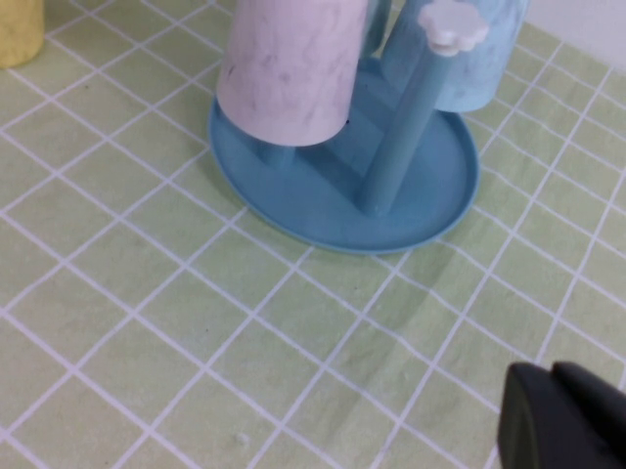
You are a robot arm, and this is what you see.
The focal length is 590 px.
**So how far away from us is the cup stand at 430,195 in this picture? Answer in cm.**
40 cm.

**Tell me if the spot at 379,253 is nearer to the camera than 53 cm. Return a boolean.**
True

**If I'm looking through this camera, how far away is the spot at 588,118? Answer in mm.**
488 mm.

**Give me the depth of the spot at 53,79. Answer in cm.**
39 cm.

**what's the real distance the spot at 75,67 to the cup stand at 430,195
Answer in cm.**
25 cm.

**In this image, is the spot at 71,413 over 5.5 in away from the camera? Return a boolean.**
True

